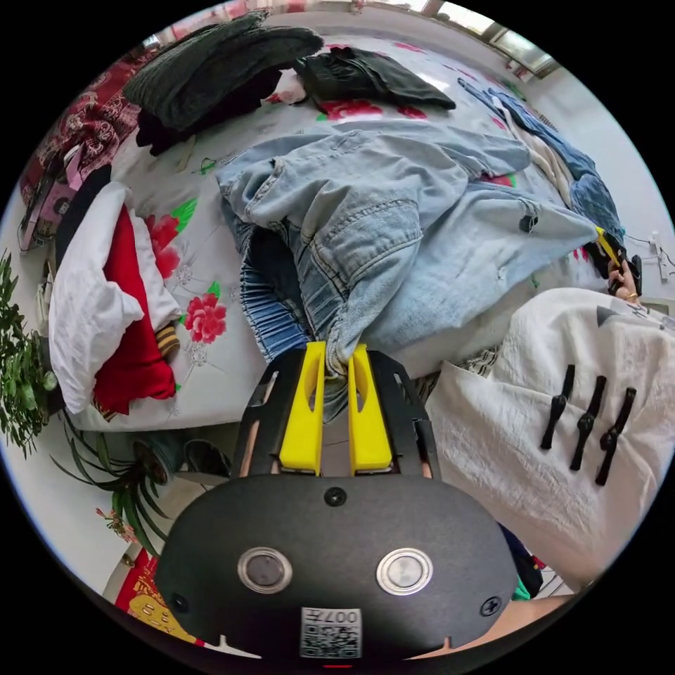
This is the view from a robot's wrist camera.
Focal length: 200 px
Measured from the camera, is pixel (332, 445) farther than pixel (185, 318)?
yes
Estimate the distance from the camera to pixel (181, 400). Measure in centimetres. Tell me briefly.
Estimated at 23.3 centimeters.
What's the camera's distance to pixel (381, 448)? Measure in centimetres. Tell me briefly.
Looks like 6.5 centimeters.
Please tell me the depth of pixel (197, 192) as seen from the camera. Measure in centimetres. Tell me briefly.
About 21.0 centimeters.
farther from camera: pixel (405, 421) than pixel (231, 283)?
no
Checking: how far is pixel (181, 400) from pixel (381, 448)? Measure in centimetres. Tell me briefly.
Roughly 30.8 centimeters.
distance from pixel (185, 318) to pixel (231, 283)? Measure in centimetres. Tell me briefly.
~8.6 centimeters
